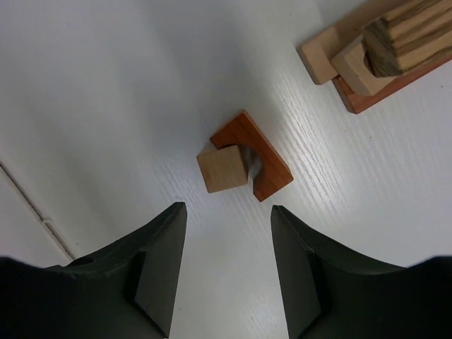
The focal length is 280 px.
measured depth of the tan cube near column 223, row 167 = 19.7 cm
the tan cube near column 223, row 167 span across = 3.2 cm
